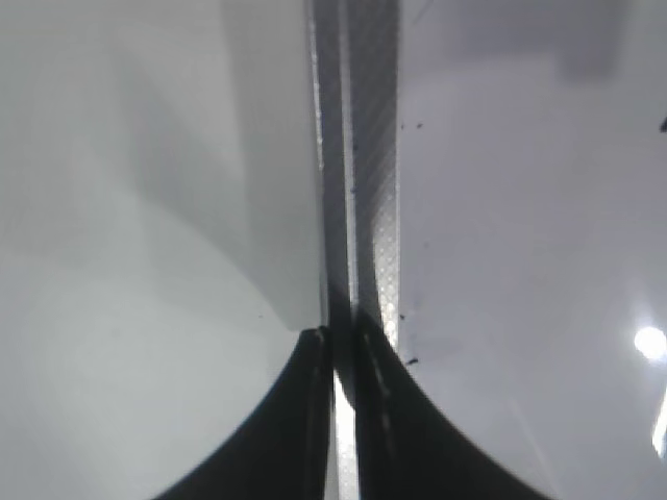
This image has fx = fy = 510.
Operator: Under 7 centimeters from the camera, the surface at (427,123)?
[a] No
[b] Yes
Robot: a
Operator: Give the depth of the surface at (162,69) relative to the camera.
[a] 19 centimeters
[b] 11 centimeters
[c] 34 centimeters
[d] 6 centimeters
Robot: b
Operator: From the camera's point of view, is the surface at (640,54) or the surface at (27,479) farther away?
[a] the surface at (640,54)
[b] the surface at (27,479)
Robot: b
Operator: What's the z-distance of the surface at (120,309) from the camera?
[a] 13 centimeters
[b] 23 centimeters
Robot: a
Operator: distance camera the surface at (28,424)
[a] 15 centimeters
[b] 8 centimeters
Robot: a
